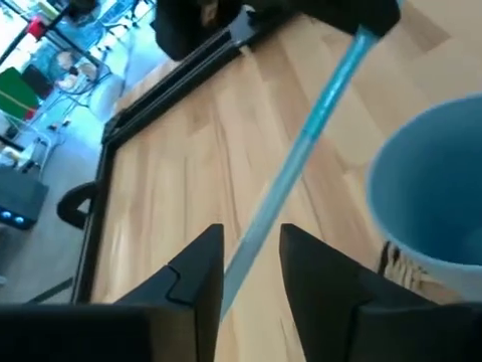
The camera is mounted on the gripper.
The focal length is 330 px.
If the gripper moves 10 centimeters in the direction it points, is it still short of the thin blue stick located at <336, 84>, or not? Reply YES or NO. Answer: NO
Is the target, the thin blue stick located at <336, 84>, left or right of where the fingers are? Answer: right
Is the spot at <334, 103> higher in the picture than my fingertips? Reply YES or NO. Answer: YES
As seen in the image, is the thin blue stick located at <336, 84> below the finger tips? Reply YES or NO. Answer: NO
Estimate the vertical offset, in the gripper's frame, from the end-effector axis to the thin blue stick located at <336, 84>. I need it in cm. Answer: 4.8 up
